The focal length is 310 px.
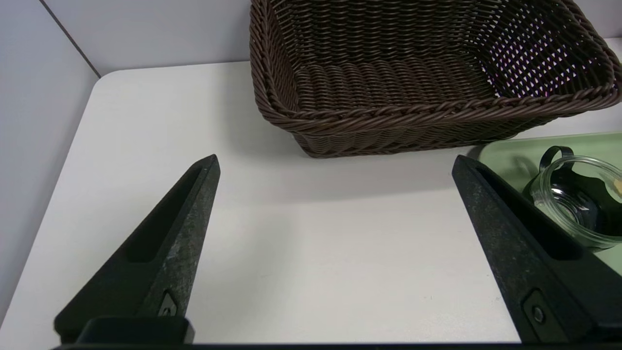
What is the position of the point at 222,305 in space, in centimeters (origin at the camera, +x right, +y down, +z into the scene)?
(-7.0, 10.9, 25.6)

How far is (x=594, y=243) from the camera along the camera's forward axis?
23.5 centimetres

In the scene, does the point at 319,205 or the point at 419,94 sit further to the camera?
the point at 419,94

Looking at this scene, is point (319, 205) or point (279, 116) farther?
point (319, 205)

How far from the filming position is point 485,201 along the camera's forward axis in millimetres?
97

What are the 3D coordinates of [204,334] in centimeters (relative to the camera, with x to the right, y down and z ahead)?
(-8.1, 12.7, 24.5)

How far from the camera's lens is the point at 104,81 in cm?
39.5

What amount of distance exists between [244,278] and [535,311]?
0.23 m

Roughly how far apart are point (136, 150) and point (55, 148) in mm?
85

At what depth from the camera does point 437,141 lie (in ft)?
1.03

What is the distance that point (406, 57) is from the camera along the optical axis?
1.278 ft

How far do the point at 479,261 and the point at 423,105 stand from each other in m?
0.15

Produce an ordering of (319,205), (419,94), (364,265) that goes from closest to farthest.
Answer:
(364,265), (319,205), (419,94)

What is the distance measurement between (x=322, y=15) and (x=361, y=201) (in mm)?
208

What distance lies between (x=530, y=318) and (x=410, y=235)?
0.21 meters

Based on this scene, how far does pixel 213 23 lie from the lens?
36.2cm

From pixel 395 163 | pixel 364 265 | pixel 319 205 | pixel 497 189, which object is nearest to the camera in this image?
pixel 497 189

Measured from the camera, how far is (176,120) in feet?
1.18

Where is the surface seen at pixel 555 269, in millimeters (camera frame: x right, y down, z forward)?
(55, 22, 69)

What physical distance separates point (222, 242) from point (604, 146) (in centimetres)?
39.8

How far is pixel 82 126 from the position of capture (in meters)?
0.36

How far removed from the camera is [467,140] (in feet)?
1.04

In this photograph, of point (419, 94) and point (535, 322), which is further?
point (419, 94)
